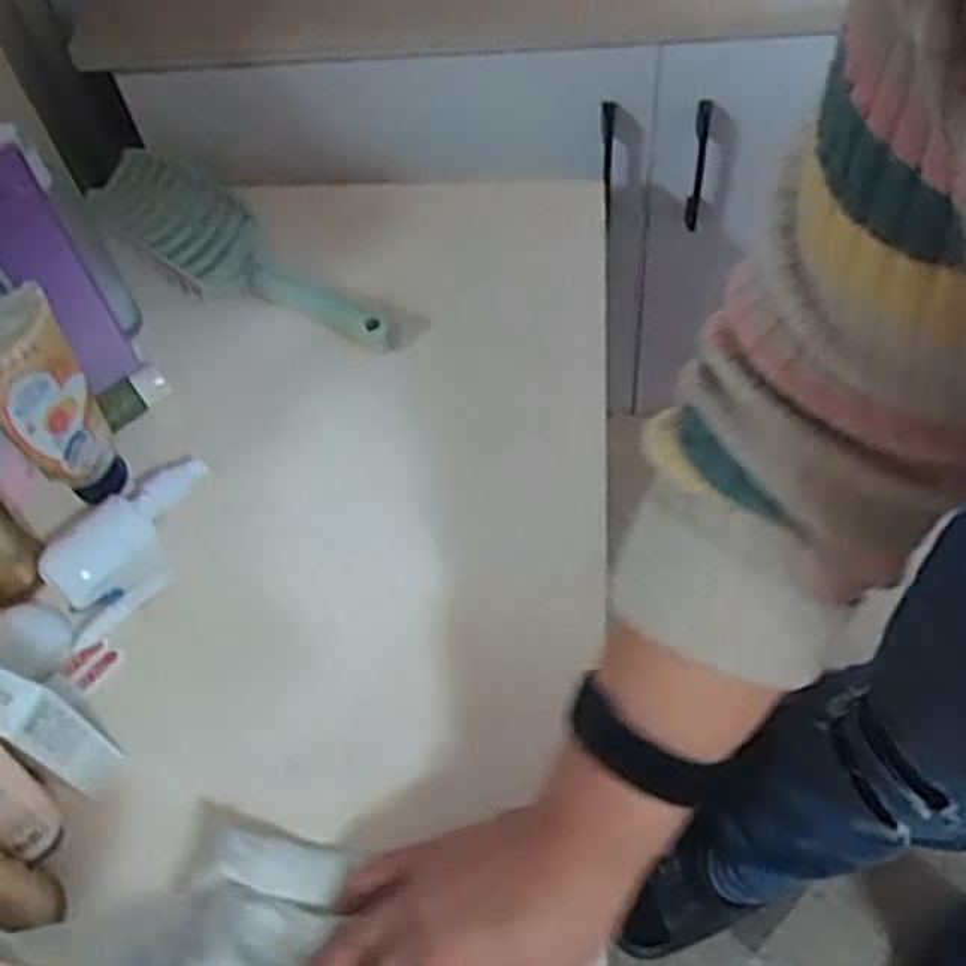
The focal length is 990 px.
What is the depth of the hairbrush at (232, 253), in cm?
66.1
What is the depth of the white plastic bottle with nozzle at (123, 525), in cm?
57.6
